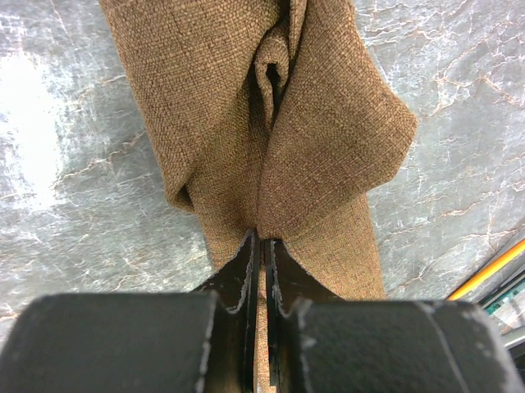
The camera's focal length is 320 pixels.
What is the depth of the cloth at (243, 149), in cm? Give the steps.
Actual span ≈ 9.3 cm
Edges: (153, 149), (407, 149)
Span in the image = 407 − 153 = 254 px
Depth = focal length × actual span ÷ span in the image = 320 × 9.3 ÷ 254 = 11.7 cm
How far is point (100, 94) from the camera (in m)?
0.11
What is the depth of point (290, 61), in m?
0.12
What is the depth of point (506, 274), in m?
0.29
